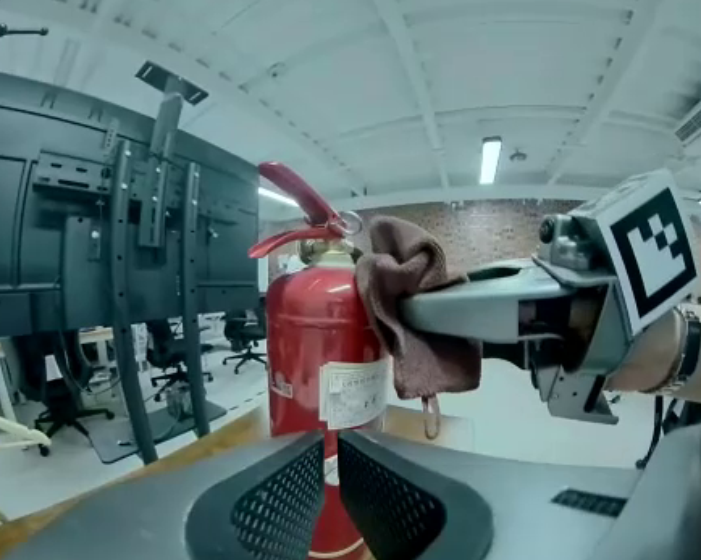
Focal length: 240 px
From the camera, how far is point <436, 84>?
[A] 2.95 m
[B] 1.23 m
[C] 4.56 m
[D] 1.91 m
=> D
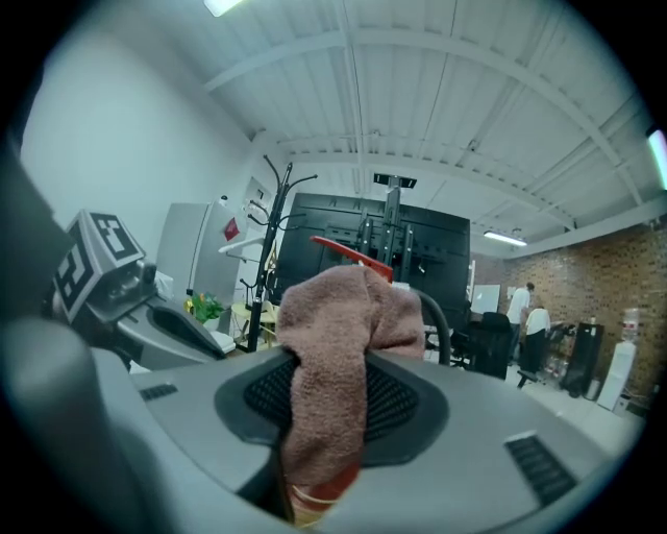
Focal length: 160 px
From the camera, how far is point <341, 125>?
[A] 2.76 m
[B] 1.55 m
=> B
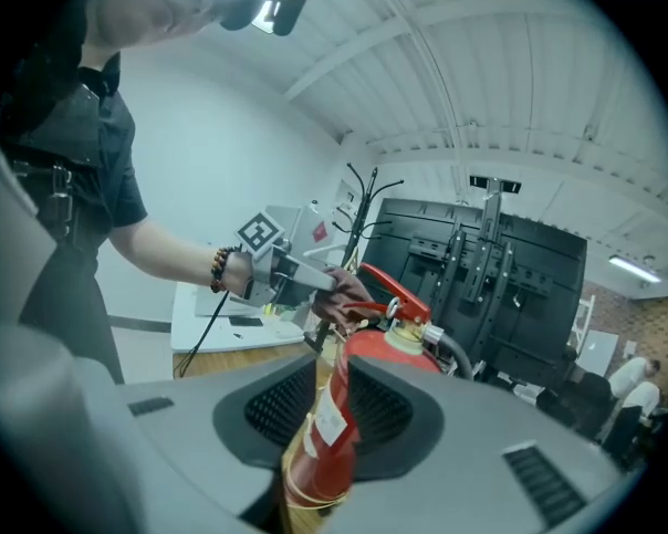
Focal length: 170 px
From the camera, how far is point <407, 268>?
[A] 0.87 m
[B] 0.28 m
[C] 0.49 m
=> A
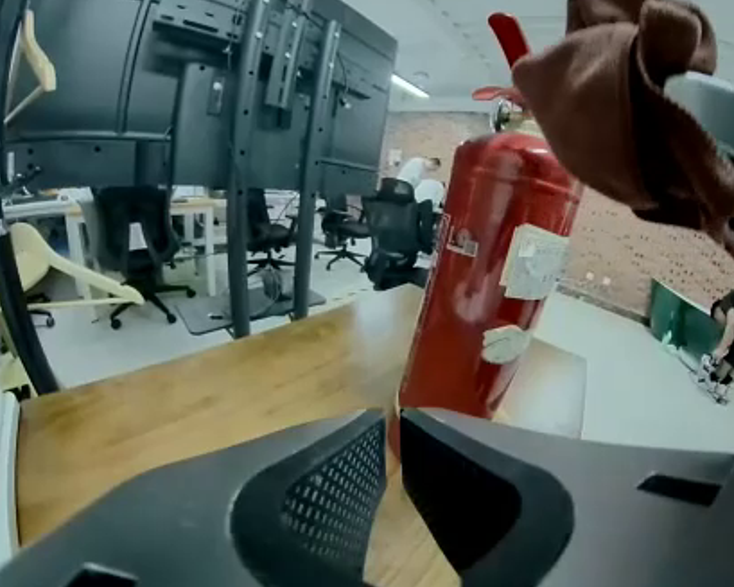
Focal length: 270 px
From the camera, how far is point <261, 322>?
[A] 1.79 m
[B] 0.58 m
[C] 1.23 m
[D] 0.85 m
=> D
